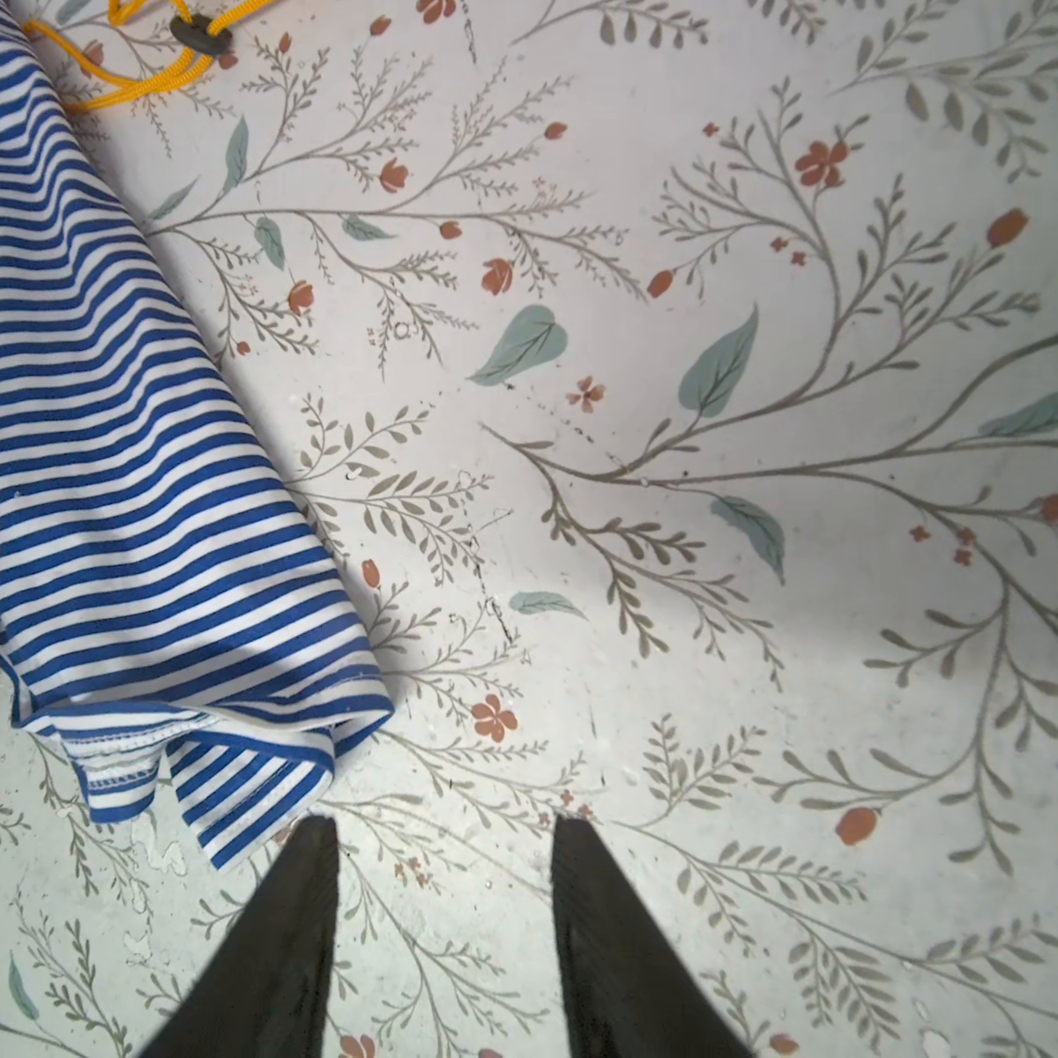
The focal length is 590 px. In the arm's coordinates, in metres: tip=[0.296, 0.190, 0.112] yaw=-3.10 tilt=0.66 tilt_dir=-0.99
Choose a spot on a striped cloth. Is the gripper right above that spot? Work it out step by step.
Striped cloth: at (41, 424)
Going straight down, the gripper lands at: (555, 712)
Gap right in the image ≈ -0.200 m
Gap up in the image ≈ 0.097 m
Image right, in the arm's axes = (cos(yaw), sin(yaw)) = (cos(-3.10), sin(-3.10)) = (-0.999, -0.042)
Image up, in the arm's axes = (-sin(yaw), cos(yaw)) = (0.042, -0.999)
Move = gap right × image right + gap up × image up = -0.200 × (-0.999, -0.042) + 0.097 × (0.042, -0.999) = (0.204, -0.089) m
New position = tip + move = (0.296, 0.190) + (0.204, -0.089) = (0.500, 0.101) m
Distance to move = √(0.204² + (-0.089)²) = 0.223 m
Lined up (within 0.02 m)? 0.223 ≥ 0.02, so no
